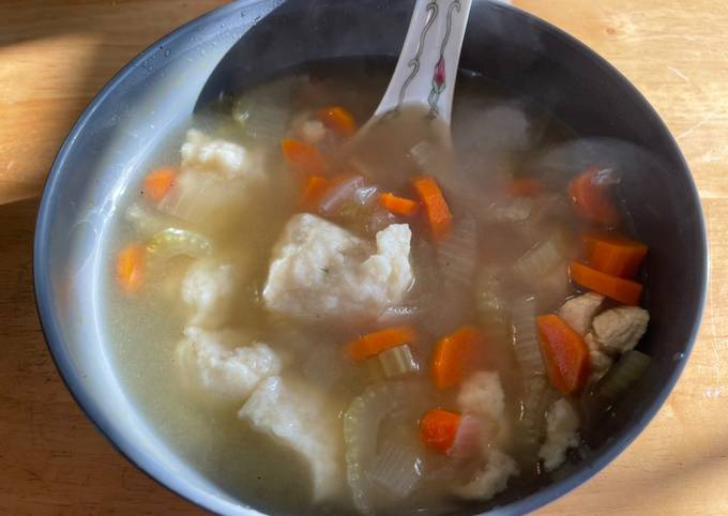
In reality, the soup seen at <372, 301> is six inches wide.
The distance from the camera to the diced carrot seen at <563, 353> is eleven inches.
